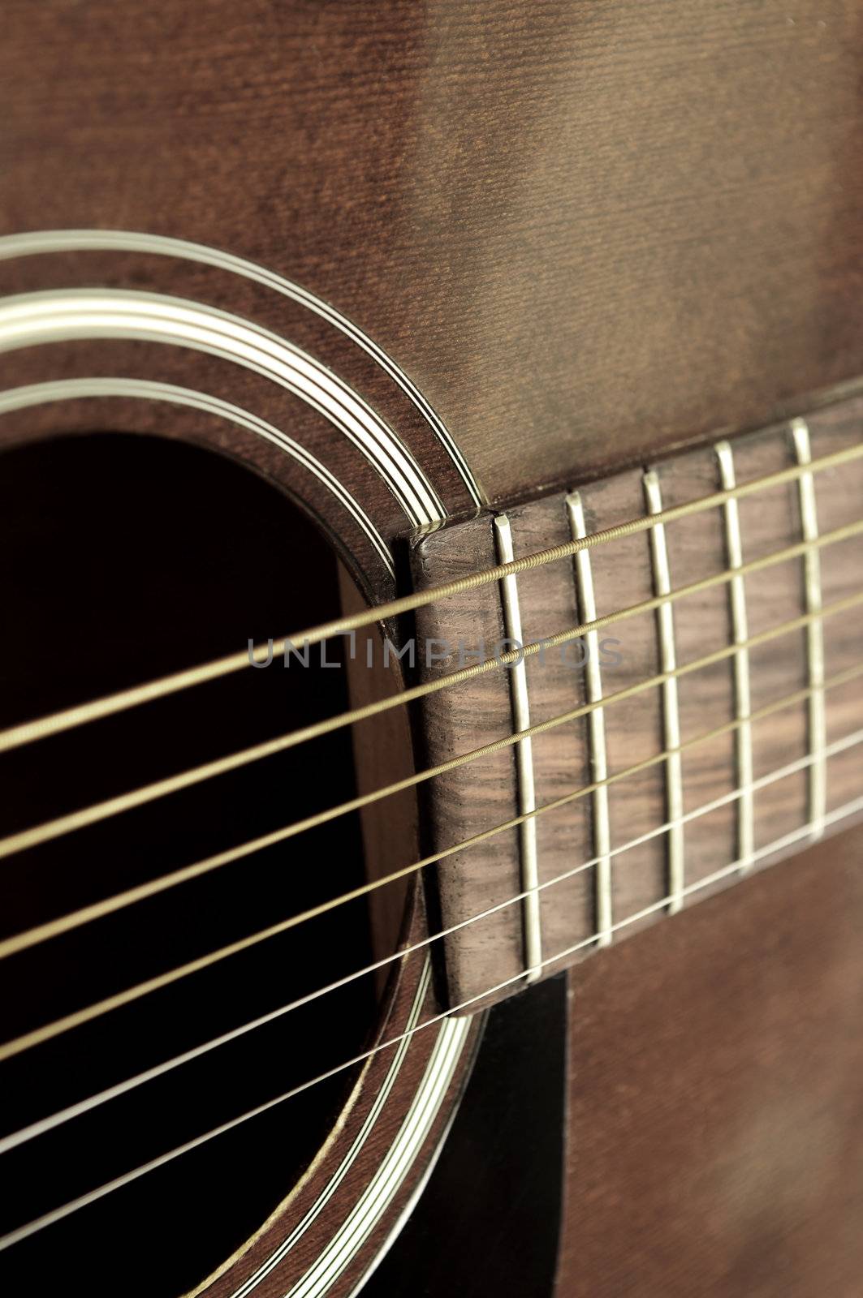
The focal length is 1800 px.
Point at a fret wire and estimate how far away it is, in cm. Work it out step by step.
Position in the image: (521, 763)
Edge pixels: (502, 514), (533, 982)
Span in the image = sqrt((533 - 502)**2 + (982 - 514)**2) = 469 px
Actual span ~ 5.5 cm
Depth = focal length * actual span / span in the image = 1800 * 5.5 / 469 = 21.1 cm
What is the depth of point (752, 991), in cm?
25.0
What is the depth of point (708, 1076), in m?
0.247
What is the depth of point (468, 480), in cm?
20.5
